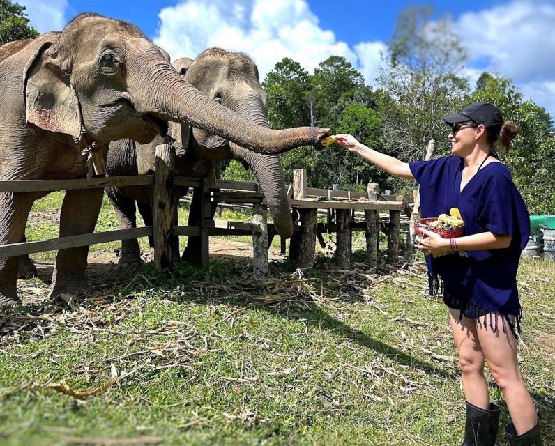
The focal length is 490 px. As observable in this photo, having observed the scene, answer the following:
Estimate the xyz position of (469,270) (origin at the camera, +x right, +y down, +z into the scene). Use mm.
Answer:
(1072, 263, 2760)

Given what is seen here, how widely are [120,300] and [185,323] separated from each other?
2.68 ft

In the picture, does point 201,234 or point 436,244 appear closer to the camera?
point 436,244

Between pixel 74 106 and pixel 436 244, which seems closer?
pixel 436 244

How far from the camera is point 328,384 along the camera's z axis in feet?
11.9

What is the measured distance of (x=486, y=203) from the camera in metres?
2.60

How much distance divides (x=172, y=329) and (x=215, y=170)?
9.90 feet

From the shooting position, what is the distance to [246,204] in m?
7.08

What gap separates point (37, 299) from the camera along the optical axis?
530 cm

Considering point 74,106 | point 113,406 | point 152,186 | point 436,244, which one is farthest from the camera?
point 152,186

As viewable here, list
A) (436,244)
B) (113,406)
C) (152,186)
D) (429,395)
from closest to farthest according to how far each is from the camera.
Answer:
(113,406)
(436,244)
(429,395)
(152,186)

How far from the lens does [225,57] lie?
19.6 ft

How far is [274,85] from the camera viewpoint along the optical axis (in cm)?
3816

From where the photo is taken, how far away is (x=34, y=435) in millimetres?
1306

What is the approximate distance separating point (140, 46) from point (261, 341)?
2.73 m

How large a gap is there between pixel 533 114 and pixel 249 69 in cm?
1191

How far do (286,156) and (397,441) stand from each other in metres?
25.5

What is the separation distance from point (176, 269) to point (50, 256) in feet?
13.5

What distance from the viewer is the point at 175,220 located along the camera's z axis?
5.67 meters

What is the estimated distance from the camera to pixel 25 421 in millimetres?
1401

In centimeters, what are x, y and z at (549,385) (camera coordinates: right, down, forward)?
(235, 140, 427)

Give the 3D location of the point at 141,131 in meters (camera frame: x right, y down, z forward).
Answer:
(-1.18, -0.80, 4.29)

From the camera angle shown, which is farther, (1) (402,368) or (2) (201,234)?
(2) (201,234)
